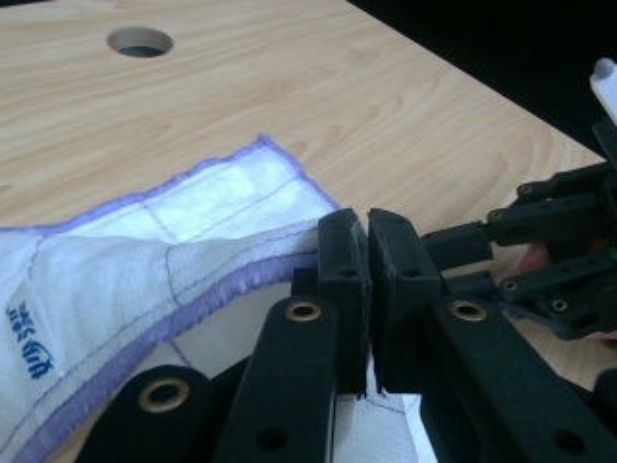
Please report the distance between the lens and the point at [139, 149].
0.264 m
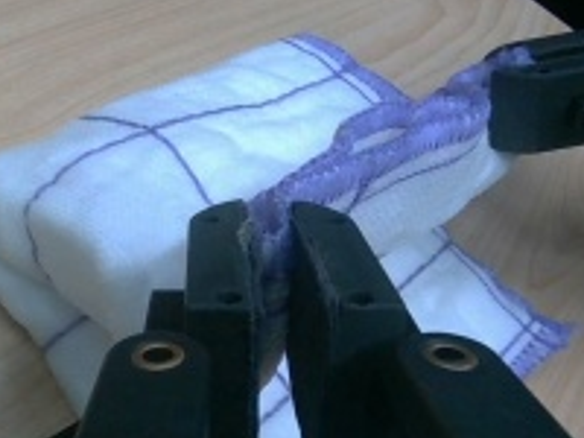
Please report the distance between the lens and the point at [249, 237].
0.096 m
